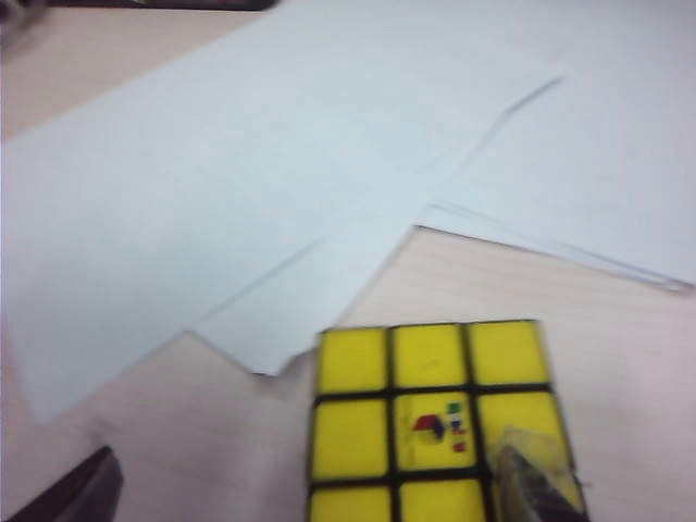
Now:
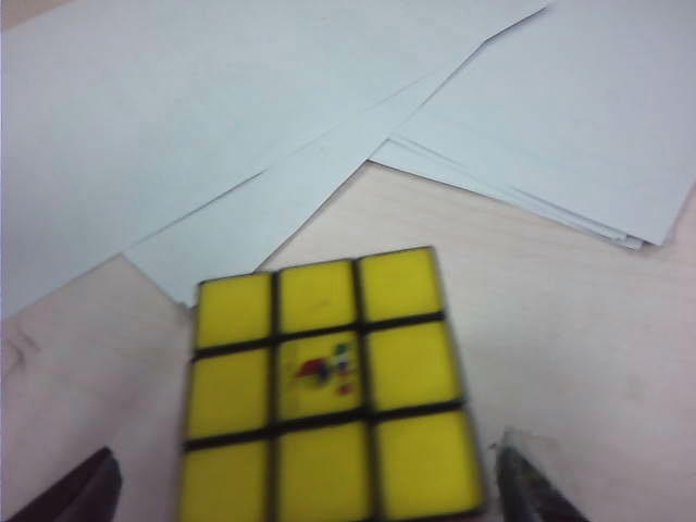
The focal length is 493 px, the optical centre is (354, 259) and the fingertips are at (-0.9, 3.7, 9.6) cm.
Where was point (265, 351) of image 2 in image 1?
[382, 402]
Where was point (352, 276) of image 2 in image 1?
[462, 340]
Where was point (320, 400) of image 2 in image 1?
[436, 455]
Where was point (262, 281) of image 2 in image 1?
[378, 335]
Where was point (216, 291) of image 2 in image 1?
[336, 341]
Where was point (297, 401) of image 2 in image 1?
[415, 454]
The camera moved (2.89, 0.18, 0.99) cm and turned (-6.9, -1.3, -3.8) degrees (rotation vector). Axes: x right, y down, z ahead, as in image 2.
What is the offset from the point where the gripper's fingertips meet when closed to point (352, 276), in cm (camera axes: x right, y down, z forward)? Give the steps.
In image 1: (462, 340)
Lens distortion: small
With the camera's turn undone = (462, 340) rotated by (6.9, 1.3, 3.8) degrees = (469, 287)
Shift in x = 469 - 352 = 117 px
Pixels from centre = 469 - 354 = 115 px
Depth = (focal length * move right - pixels from centre * move ahead) / shift = (493 * 2.89 - 115 * 0.99) / 117 = (1424.77 - 113.85) / 117 = 1310.92 / 117 = 11.2 cm
Right of the camera = (x - centre x) * depth / focal length = (352 - 354) * 11.2 / 493 = 0.0 cm
Down from the camera = (y - centre y) * depth / focal length = (276 - 259) * 11.2 / 493 = 0.4 cm
Offset = (right, down, depth) - fingertips = (0.0, 0.4, 11.2) - (-0.9, 3.7, 9.6) = (0.9, -3.3, 1.6) cm
Would the fingertips close on that exact spot? no
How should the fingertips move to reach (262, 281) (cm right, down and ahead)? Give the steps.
In image 1: (378, 335)
Lens distortion: small
With the camera's turn undone = (378, 335) rotated by (6.9, 1.3, 3.8) degrees = (386, 277)
Shift in x = 386 - 262 = 124 px
Pixels from centre = 386 - 354 = 32 px
Depth = (focal length * move right - pixels from centre * move ahead) / shift = (493 * 2.89 - 32 * 0.99) / 124 = (1424.77 - 31.68) / 124 = 1393.09 / 124 = 11.2 cm
Right of the camera = (x - centre x) * depth / focal length = (262 - 354) * 11.2 / 493 = -2.1 cm
Down from the camera = (y - centre y) * depth / focal length = (281 - 259) * 11.2 / 493 = 0.5 cm
Offset = (right, down, depth) - fingertips = (-2.1, 0.5, 11.2) - (-0.9, 3.7, 9.6) = (-1.2, -3.2, 1.6) cm
Would the fingertips close on that exact spot? no
